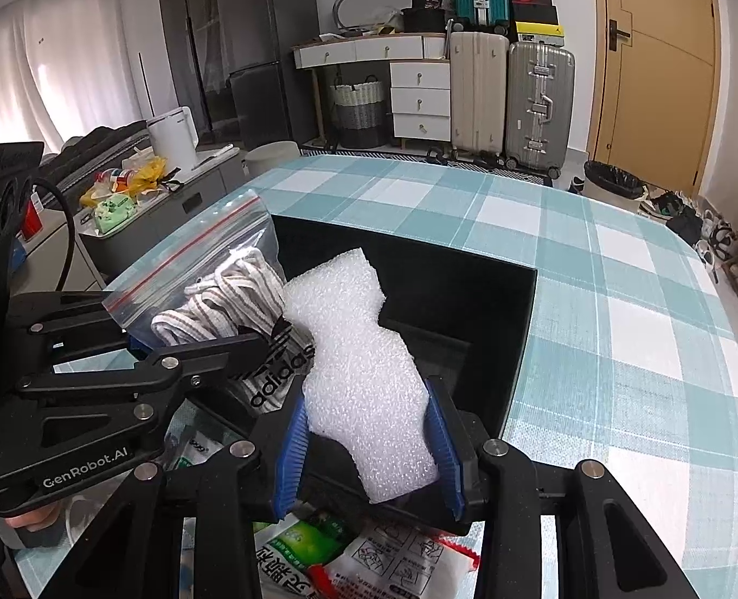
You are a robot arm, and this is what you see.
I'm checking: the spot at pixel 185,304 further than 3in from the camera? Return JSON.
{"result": true}
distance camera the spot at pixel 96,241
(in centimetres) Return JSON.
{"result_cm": 65.8}
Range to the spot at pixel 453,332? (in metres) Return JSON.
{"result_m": 0.209}
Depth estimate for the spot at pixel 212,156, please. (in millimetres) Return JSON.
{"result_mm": 976}
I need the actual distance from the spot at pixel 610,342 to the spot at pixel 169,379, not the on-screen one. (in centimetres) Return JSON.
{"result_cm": 28.1}
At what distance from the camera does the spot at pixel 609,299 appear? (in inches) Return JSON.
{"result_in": 9.5}
